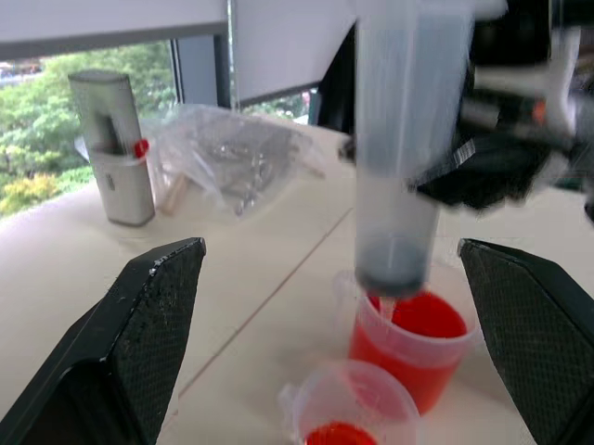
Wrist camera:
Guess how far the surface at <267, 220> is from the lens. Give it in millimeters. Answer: 491 millimeters.
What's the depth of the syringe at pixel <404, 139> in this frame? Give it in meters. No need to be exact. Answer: 0.13 meters.
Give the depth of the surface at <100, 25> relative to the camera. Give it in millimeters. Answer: 669 millimeters.
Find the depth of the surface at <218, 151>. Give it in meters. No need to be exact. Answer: 0.48 meters.
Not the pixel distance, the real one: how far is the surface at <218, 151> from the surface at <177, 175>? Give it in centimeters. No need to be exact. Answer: 6 centimeters.
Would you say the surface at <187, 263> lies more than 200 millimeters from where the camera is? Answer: No.
